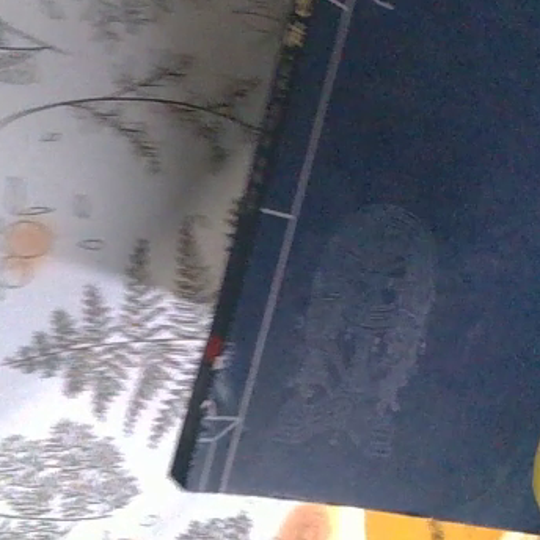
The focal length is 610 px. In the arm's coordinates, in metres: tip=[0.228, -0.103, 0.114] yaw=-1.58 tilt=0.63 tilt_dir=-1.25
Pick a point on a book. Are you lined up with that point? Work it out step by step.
Book: pixel (496, 83)
Where the gripper would land if it went straight down: (30, 278)
Error right in the image ≈ 0.093 m
Error up in the image ≈ 0.052 m
Image right, in the arm's axes = (cos(yaw), sin(yaw)) = (cos(-1.58), sin(-1.58)) = (-0.009, -1.000)
Image up, in the arm's axes = (-sin(yaw), cos(yaw)) = (1.000, -0.009)
Move = error right · image right + error up · image up = 0.093 · (-0.009, -1.000) + 0.052 · (1.000, -0.009) = (0.051, -0.093) m
New position = tip + move = (0.228, -0.103) + (0.051, -0.093) = (0.279, -0.196) m
Length of the move = √(0.051² + (-0.093)²) = 0.106 m
Lined up (within 0.02 m)? 0.106 ≥ 0.02, so no
